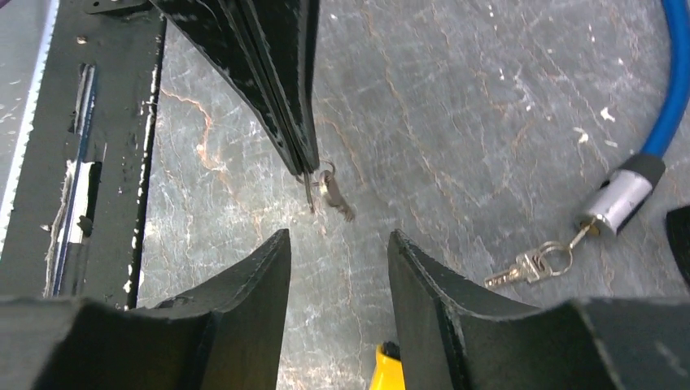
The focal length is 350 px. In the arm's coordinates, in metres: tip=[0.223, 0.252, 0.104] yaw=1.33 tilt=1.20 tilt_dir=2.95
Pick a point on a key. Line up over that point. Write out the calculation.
Key: pixel (530, 270)
Where the gripper would land: (357, 263)
Error right in the picture ≈ 0.111 m
Error up in the picture ≈ -0.006 m
Picture right, in the arm's axes = (cos(yaw), sin(yaw)) = (cos(1.33), sin(1.33)) = (0.238, 0.971)
Picture up, in the arm's axes = (-sin(yaw), cos(yaw)) = (-0.971, 0.238)
Move = error right · picture right + error up · picture up = 0.111 · (0.238, 0.971) + (-0.006) · (-0.971, 0.238) = (0.032, 0.106) m
New position = tip + move = (0.223, 0.252) + (0.032, 0.106) = (0.255, 0.358) m
Distance to move = √(0.032² + 0.106²) = 0.111 m
Lined up to begin with (within 0.02 m)? 0.111 ≥ 0.02, so no
